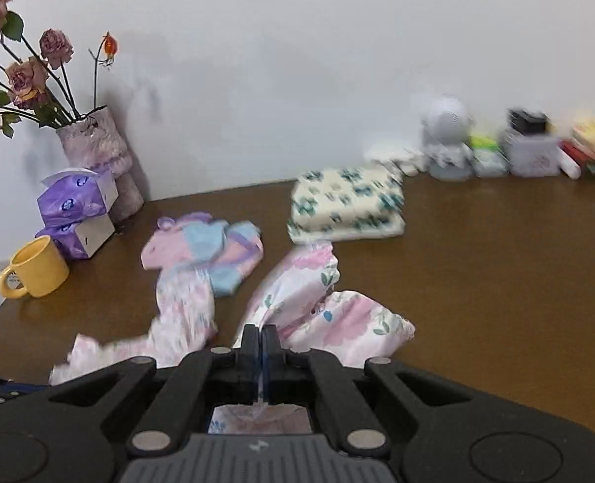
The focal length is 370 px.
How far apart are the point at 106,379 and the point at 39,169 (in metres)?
1.03

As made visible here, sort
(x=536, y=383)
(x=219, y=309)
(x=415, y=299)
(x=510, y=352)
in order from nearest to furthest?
1. (x=536, y=383)
2. (x=510, y=352)
3. (x=415, y=299)
4. (x=219, y=309)

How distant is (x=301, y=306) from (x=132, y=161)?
727 mm

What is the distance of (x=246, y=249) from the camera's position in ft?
1.67

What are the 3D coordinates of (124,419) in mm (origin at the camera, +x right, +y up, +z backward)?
(-34, -36, -61)

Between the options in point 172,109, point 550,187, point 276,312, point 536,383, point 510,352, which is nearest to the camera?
point 276,312

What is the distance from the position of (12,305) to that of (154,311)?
0.36 metres

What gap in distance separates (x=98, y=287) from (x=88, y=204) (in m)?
0.16

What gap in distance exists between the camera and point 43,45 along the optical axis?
45.1 cm

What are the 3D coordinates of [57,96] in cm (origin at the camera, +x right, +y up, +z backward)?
(-50.0, 31.3, -61.5)

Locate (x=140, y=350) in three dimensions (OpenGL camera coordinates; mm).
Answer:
(-176, -124, -375)

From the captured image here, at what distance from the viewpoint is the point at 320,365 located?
0.294 feet

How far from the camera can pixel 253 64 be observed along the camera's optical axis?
1.992 feet

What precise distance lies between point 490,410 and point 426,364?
272 mm

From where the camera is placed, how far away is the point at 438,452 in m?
0.05

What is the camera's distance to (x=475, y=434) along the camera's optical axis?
53 mm

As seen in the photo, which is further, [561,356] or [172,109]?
[172,109]

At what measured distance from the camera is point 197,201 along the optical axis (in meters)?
0.72

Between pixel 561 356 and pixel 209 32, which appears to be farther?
pixel 209 32

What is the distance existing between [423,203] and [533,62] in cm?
35.3

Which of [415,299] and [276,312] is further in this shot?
[415,299]

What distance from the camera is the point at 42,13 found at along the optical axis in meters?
0.57

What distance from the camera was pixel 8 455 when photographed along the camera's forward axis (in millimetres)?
38
